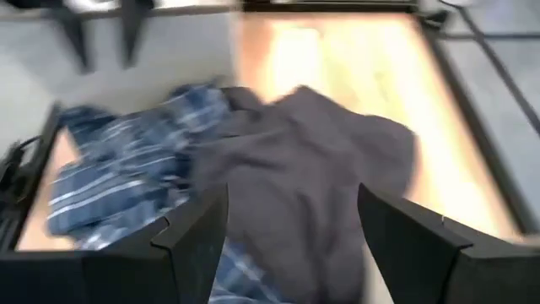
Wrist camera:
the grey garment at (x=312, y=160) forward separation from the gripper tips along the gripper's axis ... 20.2 centimetres
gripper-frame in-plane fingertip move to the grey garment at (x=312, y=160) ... right by 3.9 centimetres and down by 6.9 centimetres
